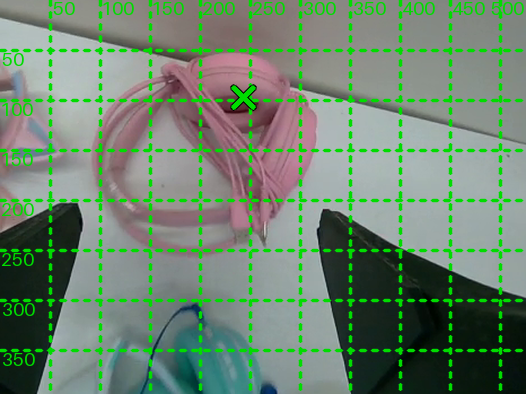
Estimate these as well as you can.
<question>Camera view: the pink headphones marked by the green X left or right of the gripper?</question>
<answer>right</answer>
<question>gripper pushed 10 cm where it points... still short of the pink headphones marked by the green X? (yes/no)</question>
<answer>Yes</answer>
